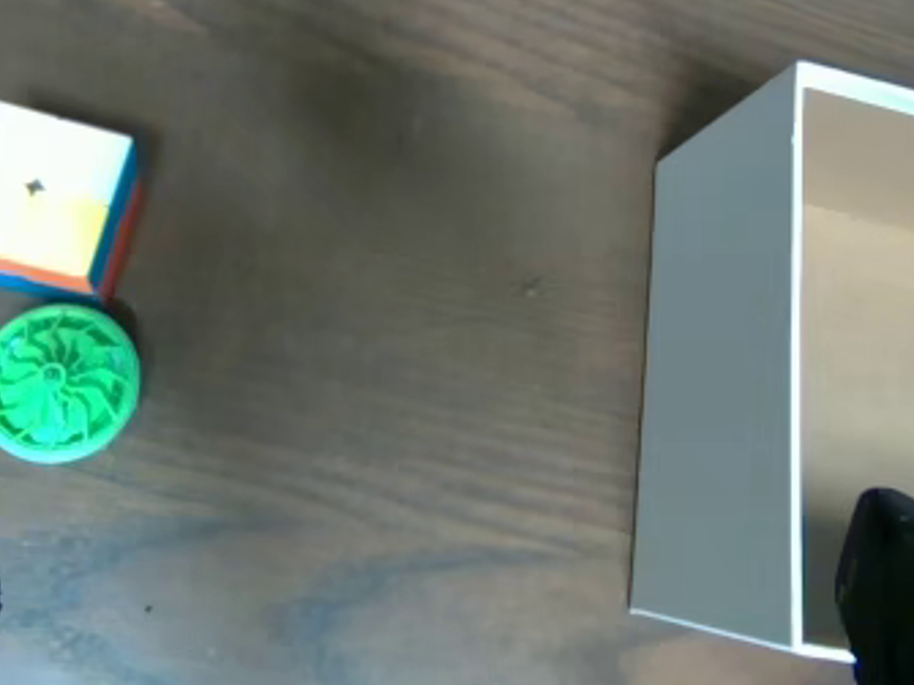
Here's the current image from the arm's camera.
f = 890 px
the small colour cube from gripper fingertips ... 21.8 centimetres
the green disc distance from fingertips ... 22.4 centimetres
